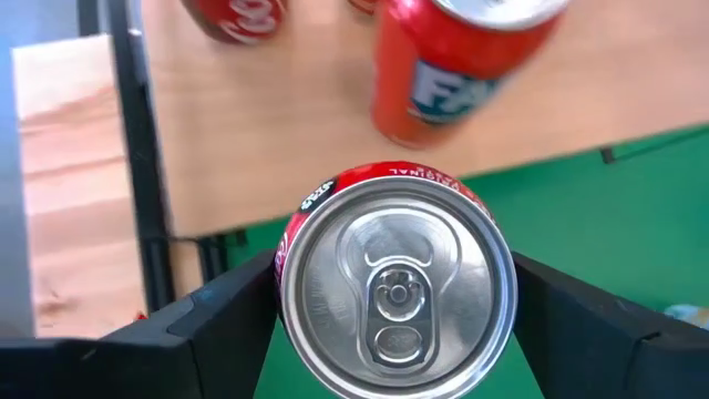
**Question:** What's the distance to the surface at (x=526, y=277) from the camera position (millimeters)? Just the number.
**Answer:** 89

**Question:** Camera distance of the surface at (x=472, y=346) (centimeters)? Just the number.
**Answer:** 8.5

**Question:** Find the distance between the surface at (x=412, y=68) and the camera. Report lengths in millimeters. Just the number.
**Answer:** 134

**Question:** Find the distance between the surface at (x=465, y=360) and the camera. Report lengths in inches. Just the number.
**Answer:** 3.3

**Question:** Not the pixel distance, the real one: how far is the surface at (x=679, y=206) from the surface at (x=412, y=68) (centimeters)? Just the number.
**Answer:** 40.7

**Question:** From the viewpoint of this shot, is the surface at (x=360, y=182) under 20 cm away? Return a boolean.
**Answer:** true

